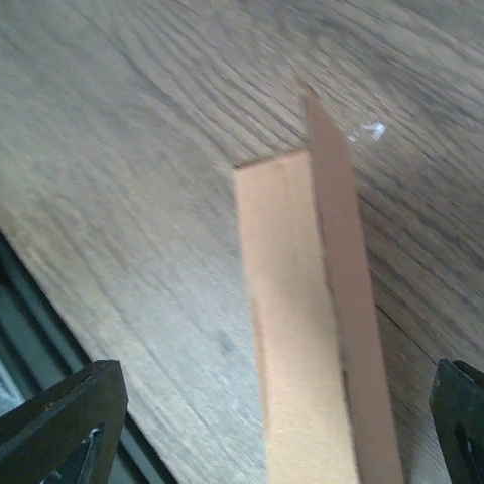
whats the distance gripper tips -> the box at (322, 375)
0.065 m.

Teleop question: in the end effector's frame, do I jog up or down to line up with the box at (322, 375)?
Down.

